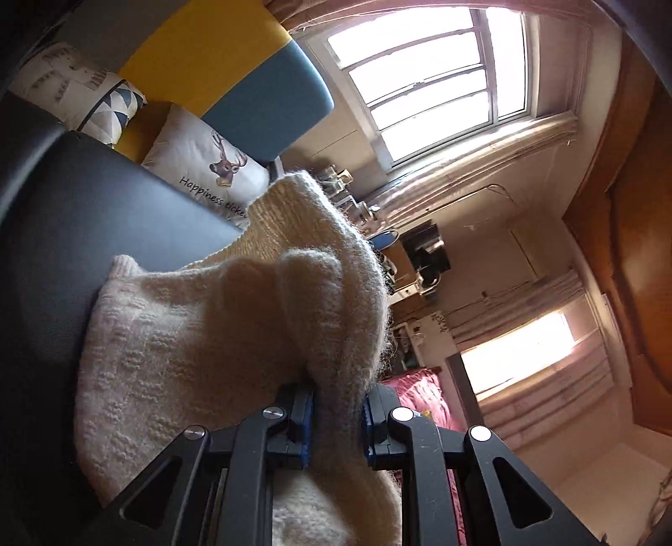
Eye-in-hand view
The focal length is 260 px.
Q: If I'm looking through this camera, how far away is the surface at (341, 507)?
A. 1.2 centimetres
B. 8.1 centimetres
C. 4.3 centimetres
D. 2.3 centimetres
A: B
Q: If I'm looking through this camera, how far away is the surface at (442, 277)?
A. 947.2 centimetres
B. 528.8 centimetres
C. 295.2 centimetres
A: C
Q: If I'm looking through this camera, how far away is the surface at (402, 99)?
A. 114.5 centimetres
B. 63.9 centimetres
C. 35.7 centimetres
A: A
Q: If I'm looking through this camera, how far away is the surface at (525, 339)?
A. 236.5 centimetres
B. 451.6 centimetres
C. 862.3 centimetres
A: A
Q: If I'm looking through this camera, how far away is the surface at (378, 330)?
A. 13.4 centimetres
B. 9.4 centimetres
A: B
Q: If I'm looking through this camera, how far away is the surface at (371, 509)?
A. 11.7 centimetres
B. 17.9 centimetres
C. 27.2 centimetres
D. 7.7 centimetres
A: D
